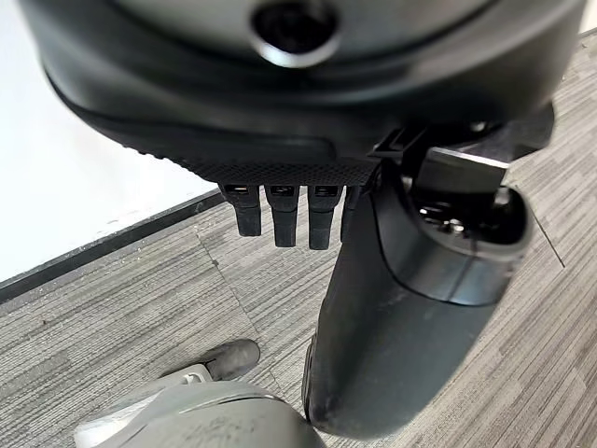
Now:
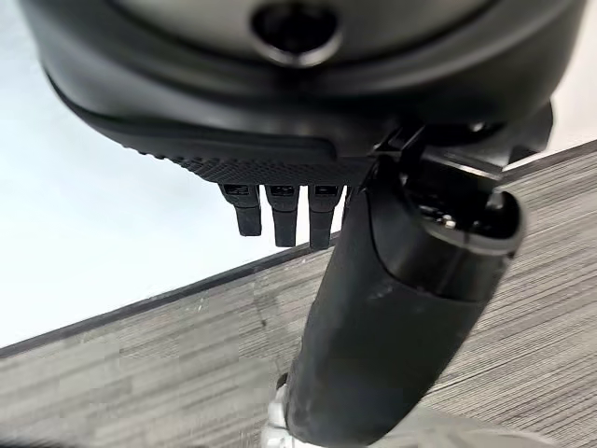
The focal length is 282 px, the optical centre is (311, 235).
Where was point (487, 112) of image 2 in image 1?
on the gripper
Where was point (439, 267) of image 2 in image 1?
on the gripper
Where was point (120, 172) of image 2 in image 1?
hidden
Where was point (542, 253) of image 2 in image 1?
hidden
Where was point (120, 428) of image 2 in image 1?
[63, 413]
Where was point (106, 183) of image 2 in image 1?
[42, 71]
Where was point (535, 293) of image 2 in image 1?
hidden
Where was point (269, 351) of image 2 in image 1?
[226, 286]
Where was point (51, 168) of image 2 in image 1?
out of view
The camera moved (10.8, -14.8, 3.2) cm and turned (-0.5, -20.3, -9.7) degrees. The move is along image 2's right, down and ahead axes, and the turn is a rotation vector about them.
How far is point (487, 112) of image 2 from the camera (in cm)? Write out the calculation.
In image 1: it moves with the camera, so can't triangulate
Depth by eye ≈ 5.0 cm
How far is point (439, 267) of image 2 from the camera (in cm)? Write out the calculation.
In image 1: it moves with the camera, so can't triangulate
Depth by eye ≈ 5.9 cm
